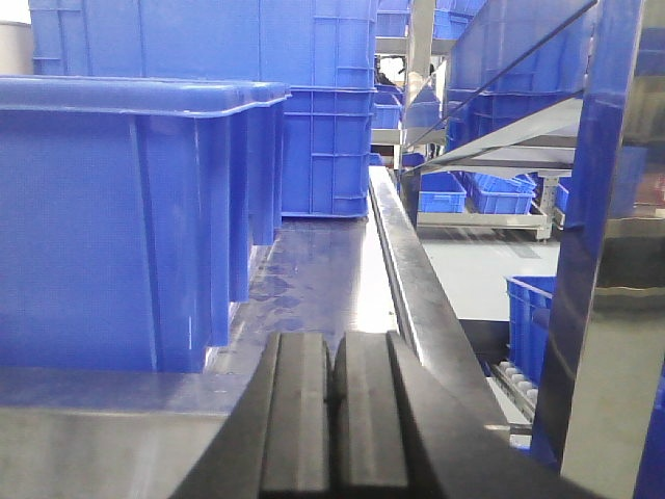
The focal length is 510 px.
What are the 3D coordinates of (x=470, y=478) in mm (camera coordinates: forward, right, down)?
(64, 17, 30)

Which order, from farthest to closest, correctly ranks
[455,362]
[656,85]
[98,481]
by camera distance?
1. [455,362]
2. [98,481]
3. [656,85]

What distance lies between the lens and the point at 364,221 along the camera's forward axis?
0.663 metres

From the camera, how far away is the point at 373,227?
645 mm

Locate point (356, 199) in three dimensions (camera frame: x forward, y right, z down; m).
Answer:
(0.658, 0.035, -0.044)

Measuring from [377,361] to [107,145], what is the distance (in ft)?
0.679

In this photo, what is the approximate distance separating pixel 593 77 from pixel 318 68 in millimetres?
418

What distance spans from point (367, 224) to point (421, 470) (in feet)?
1.922

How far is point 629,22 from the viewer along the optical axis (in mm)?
207

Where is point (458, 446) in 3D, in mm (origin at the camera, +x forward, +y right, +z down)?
(72, 18, 29)

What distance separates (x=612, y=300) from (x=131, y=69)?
22.95 inches

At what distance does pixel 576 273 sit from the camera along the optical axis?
245mm

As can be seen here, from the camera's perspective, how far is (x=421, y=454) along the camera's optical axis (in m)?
0.071

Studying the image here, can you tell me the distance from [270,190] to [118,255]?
0.239m

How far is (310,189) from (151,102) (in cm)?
41.5

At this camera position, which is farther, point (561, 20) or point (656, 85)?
point (561, 20)

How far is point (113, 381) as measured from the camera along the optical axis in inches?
10.82

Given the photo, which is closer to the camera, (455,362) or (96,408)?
(96,408)

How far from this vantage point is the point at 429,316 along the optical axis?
0.380 m

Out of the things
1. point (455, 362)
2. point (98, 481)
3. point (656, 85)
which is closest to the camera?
point (656, 85)

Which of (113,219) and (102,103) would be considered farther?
(113,219)

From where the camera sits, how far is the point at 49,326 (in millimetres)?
283

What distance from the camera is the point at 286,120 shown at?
24.53 inches
